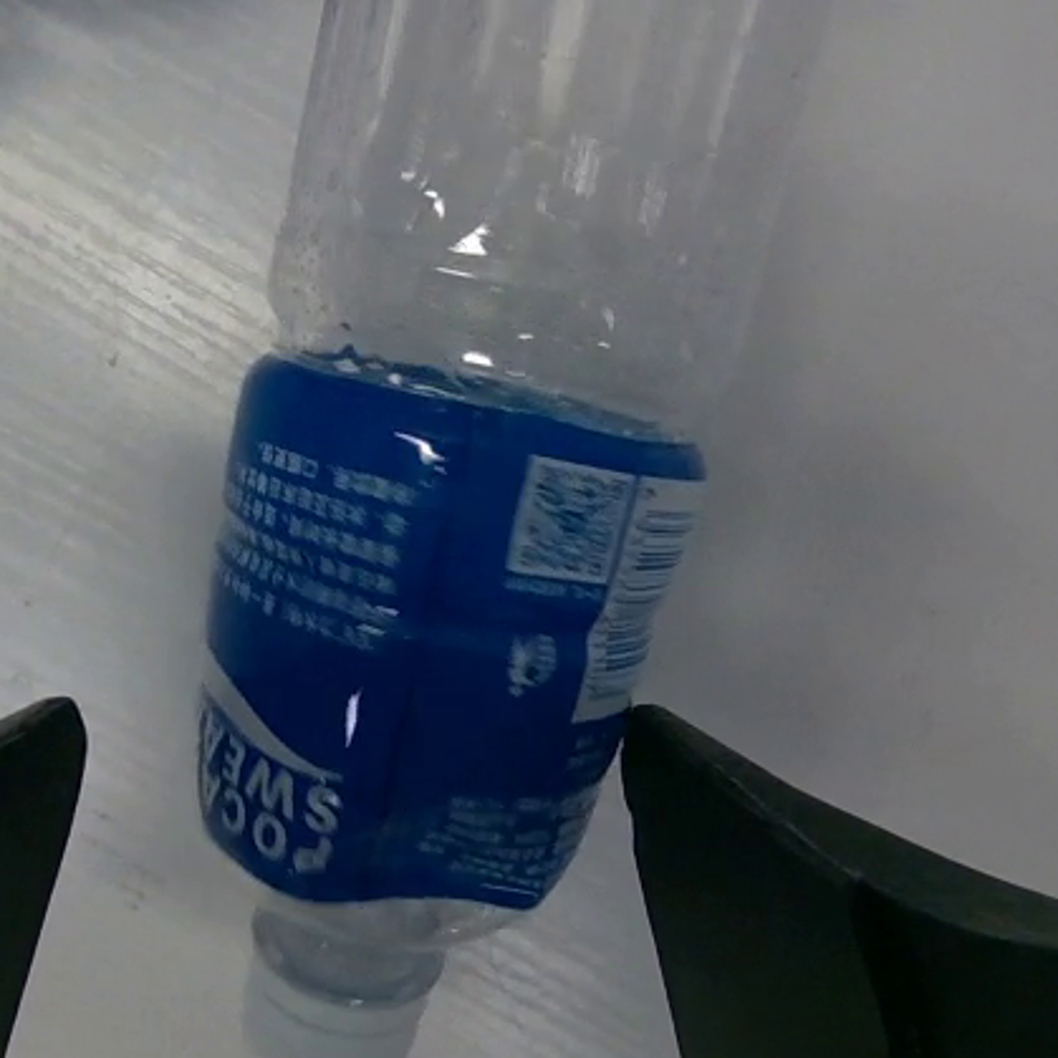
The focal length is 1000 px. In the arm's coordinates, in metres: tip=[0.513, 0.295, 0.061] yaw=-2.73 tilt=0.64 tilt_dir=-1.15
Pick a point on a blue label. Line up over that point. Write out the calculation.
Blue label: pixel (440, 645)
Spot straight below the gripper: (346, 726)
Offset right in the image ≈ 0.013 m
Offset up in the image ≈ 0.020 m
Image right, in the arm's axes = (cos(yaw), sin(yaw)) = (cos(-2.73), sin(-2.73)) = (-0.916, -0.400)
Image up, in the arm's axes = (-sin(yaw), cos(yaw)) = (0.400, -0.916)
Move = offset right × image right + offset up × image up = 0.013 × (-0.916, -0.400) + 0.020 × (0.400, -0.916) = (-0.004, -0.024) m
New position = tip + move = (0.513, 0.295) + (-0.004, -0.024) = (0.509, 0.271) m
Length of the move = √((-0.004)² + (-0.024)²) = 0.024 m
Lined up already (within 0.02 m)? 0.024 ≥ 0.02, so no
